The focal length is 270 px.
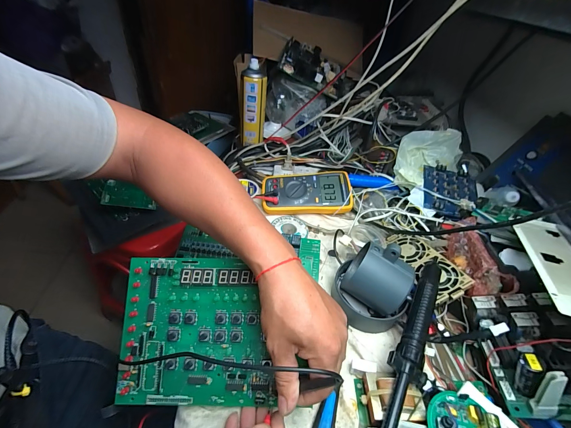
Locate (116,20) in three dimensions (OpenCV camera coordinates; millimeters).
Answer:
(-910, -1043, 1474)

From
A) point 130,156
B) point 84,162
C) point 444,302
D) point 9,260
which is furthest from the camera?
point 9,260

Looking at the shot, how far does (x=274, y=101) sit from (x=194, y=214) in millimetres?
606

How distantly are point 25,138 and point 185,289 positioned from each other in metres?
0.204

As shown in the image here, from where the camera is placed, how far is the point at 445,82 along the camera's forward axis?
821 mm

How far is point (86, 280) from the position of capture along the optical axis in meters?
1.083

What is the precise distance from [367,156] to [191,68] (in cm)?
118.6

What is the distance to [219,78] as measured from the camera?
1414 mm

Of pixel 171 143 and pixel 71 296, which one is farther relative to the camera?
pixel 71 296

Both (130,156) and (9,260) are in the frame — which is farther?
(9,260)

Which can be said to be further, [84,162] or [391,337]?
[391,337]

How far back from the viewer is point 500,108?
2.061ft

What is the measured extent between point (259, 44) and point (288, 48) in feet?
0.484

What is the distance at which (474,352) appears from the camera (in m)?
0.385

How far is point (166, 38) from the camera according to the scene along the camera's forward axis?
1367 millimetres

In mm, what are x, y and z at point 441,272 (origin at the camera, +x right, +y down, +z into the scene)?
(233, 87, 409)

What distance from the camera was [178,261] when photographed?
331mm

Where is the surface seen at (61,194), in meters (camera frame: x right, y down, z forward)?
(-1.160, -0.099, 1.421)

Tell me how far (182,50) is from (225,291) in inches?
57.50

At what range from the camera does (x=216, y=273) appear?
325 millimetres

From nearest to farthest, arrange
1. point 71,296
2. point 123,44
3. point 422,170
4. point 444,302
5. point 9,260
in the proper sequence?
point 444,302 → point 422,170 → point 71,296 → point 9,260 → point 123,44

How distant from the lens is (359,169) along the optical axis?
64.2 cm

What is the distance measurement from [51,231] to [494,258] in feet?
5.472
